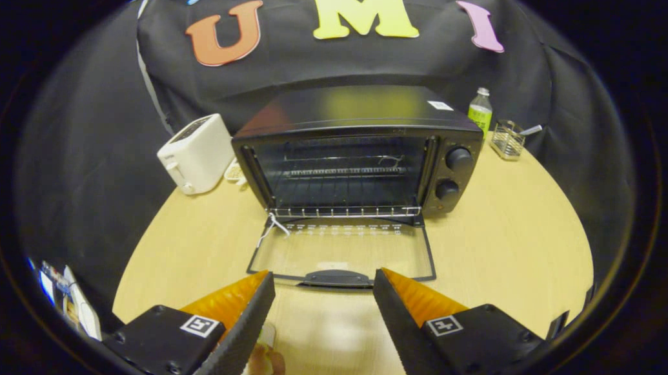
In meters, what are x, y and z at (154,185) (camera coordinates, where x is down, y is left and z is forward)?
(-0.016, 0.761, 0.633)

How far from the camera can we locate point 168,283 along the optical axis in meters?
0.24

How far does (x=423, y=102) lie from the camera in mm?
280

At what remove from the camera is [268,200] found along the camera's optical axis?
337 mm

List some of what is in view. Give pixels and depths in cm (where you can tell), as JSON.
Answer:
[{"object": "wire rack", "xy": [346, 211]}, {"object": "white toaster", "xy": [197, 154], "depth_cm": 39.2}, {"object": "green label", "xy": [479, 111], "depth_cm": 37.1}, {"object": "small wire basket", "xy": [506, 140]}, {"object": "toaster oven door", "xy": [343, 252], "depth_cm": 30.5}]

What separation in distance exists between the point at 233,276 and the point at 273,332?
0.13 metres

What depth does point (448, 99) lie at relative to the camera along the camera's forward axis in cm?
60.2

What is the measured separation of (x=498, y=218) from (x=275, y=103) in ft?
1.60

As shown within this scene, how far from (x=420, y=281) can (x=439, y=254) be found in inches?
2.55

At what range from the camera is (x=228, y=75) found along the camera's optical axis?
1.840 ft

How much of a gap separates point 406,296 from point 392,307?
0.036 ft

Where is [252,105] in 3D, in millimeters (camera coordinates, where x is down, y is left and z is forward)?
(-342, 291, 650)

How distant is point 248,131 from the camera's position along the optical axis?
0.834 feet

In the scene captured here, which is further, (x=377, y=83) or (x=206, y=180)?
(x=377, y=83)

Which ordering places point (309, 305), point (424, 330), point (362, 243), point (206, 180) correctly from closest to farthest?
point (424, 330) → point (309, 305) → point (362, 243) → point (206, 180)

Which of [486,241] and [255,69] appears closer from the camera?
[486,241]

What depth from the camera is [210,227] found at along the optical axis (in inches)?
14.52

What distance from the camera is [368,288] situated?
9.64 inches
